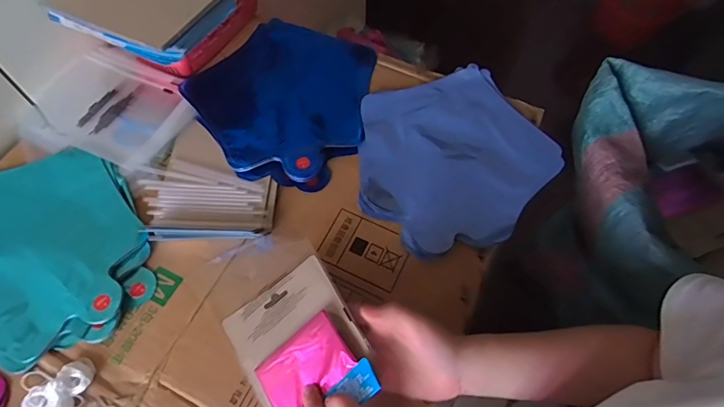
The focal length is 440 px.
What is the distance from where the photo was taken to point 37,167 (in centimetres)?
52.1

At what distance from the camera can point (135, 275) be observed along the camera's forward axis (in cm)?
46.8

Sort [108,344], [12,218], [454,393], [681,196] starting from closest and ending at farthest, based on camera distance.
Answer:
[454,393], [108,344], [12,218], [681,196]

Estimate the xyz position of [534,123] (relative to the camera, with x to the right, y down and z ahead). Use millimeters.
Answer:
(234, -108, 596)

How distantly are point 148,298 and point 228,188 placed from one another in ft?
0.468

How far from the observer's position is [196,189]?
1.674 feet

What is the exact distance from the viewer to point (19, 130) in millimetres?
565

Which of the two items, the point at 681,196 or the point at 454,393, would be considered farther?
the point at 681,196

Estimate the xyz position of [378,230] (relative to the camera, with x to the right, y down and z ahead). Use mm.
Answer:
(18, 31, 499)

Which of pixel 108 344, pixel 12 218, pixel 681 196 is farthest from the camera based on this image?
pixel 681 196

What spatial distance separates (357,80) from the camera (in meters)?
0.599

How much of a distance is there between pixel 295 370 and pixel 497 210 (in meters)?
0.284

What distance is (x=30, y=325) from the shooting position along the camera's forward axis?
432 mm

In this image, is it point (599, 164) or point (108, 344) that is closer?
point (108, 344)

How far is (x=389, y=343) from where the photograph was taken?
39.7cm

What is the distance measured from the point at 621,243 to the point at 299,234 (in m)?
0.389

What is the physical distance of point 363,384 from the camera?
355 mm

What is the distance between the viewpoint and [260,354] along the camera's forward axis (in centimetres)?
41.4

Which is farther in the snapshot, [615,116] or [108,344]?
[615,116]

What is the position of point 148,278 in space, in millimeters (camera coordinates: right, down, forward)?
(-224, 79, 465)

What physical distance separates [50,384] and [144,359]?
3.11 inches

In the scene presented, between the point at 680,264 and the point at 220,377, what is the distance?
0.502 m

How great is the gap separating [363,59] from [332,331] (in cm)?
39.4
